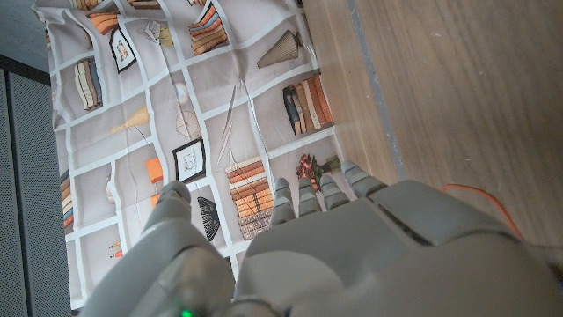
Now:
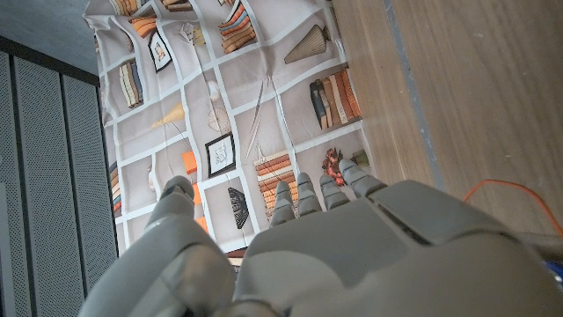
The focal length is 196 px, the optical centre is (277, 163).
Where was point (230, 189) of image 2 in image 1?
[200, 199]
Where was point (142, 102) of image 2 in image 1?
[100, 104]
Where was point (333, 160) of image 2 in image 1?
[307, 166]
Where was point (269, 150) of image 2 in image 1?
[242, 156]
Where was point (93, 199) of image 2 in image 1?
[45, 213]
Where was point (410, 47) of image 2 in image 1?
[374, 50]
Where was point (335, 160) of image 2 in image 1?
[309, 166]
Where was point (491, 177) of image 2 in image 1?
[453, 182]
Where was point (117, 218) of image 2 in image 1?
[68, 235]
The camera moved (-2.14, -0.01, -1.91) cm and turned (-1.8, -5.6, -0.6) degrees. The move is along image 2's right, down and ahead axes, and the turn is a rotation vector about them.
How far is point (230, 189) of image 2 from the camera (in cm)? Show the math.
Match in image 1: (200, 199)
Lens distortion: small
Without the rotation = (200, 199) rotated by (1.8, 5.6, 0.6) degrees = (221, 191)
Shift in x = 221 - 230 = -9 px, too small to triangulate
Depth by eye: about 57.6 cm
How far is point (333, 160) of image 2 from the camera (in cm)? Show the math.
Match in image 1: (307, 166)
Lens distortion: small
Without the rotation = (307, 166) rotated by (1.8, 5.6, 0.6) degrees = (327, 160)
Shift in x = 327 - 333 = -6 px, too small to triangulate
Depth by eye: about 51.5 cm
